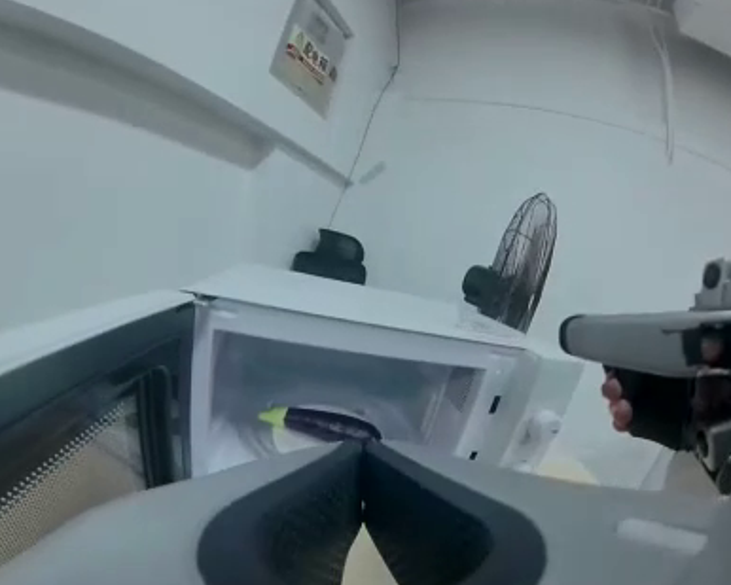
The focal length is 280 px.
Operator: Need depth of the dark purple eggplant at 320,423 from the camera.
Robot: 34.3cm
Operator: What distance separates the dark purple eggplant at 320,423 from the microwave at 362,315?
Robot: 16.9cm
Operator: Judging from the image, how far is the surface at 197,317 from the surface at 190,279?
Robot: 102.6cm
